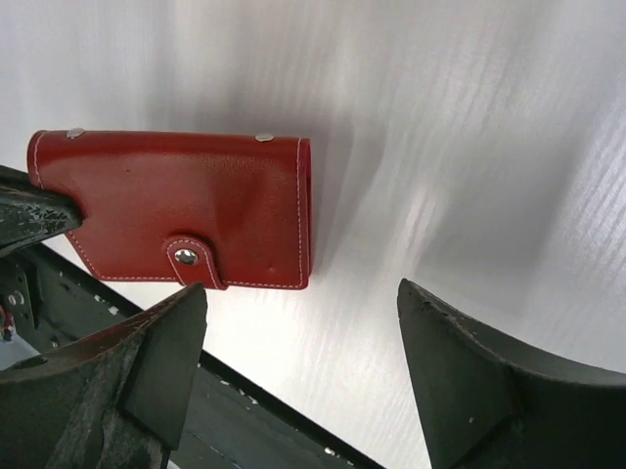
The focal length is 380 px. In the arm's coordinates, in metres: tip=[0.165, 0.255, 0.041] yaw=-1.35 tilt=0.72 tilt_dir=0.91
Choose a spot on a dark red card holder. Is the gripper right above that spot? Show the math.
Dark red card holder: pixel (186, 209)
Spot straight below the gripper: (338, 262)
Error right in the image ~ -0.045 m
Error up in the image ~ 0.029 m
Image right, in the arm's axes = (cos(yaw), sin(yaw)) = (cos(-1.35), sin(-1.35)) = (0.219, -0.976)
Image up, in the arm's axes = (-sin(yaw), cos(yaw)) = (0.976, 0.219)
Move = error right * image right + error up * image up = -0.045 * (0.219, -0.976) + 0.029 * (0.976, 0.219) = (0.018, 0.050) m
Target = tip + move = (0.165, 0.255) + (0.018, 0.050) = (0.183, 0.305) m
Length of the move = sqrt(0.018**2 + 0.050**2) = 0.053 m
Lined up (within 0.02 m)? 0.053 >= 0.02, so no
